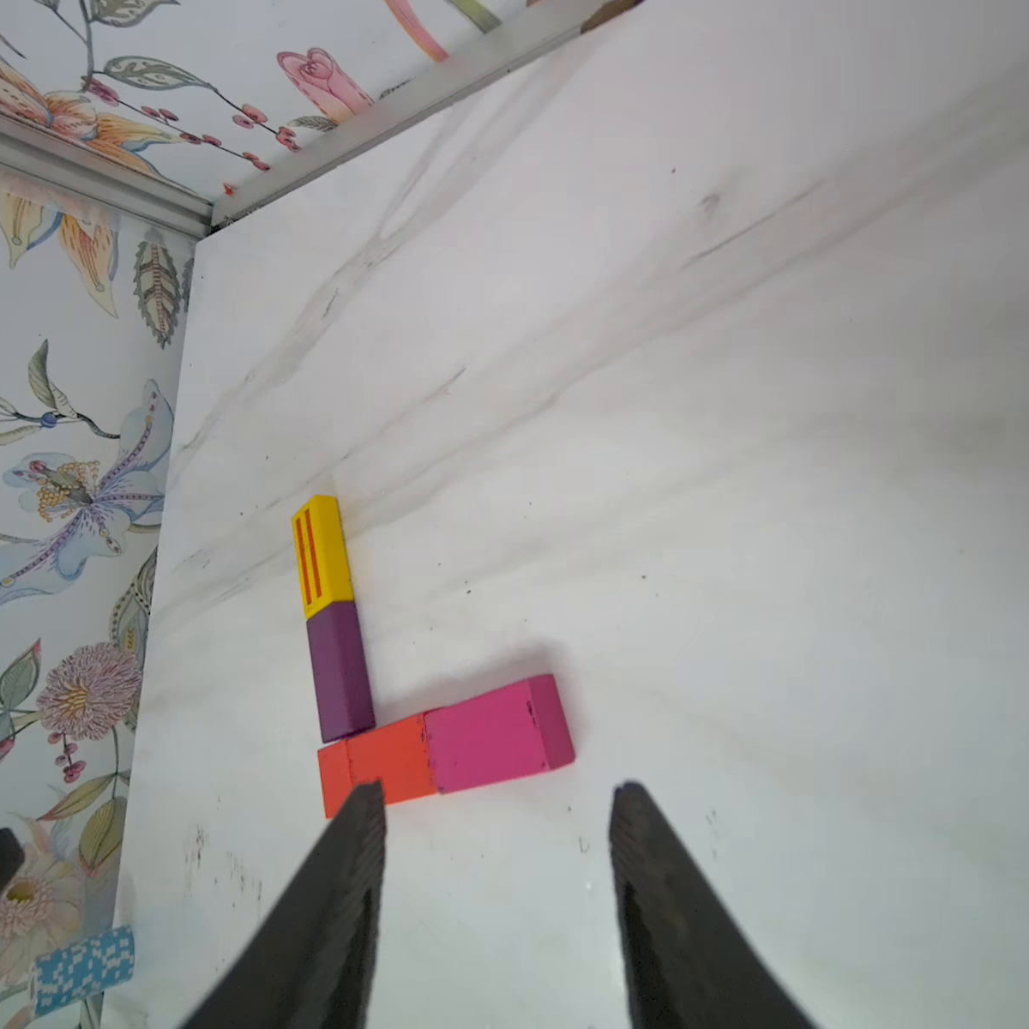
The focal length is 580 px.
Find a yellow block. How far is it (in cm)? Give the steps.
Location: (320, 541)
Edge pixels: (312, 498), (329, 605)
Apparent size = sqrt((329 - 312)^2 + (605 - 498)^2) = 108 px
True size ≈ 5.5 cm
Depth = focal length * true size / apparent size = 580 * 5.5 / 108 = 29.5 cm
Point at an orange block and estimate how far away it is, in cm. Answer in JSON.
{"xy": [383, 755], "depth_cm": 24.9}
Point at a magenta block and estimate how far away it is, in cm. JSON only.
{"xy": [497, 737], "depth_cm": 20.5}
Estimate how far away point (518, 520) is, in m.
0.227
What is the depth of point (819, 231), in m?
0.159
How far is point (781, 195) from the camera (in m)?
0.167
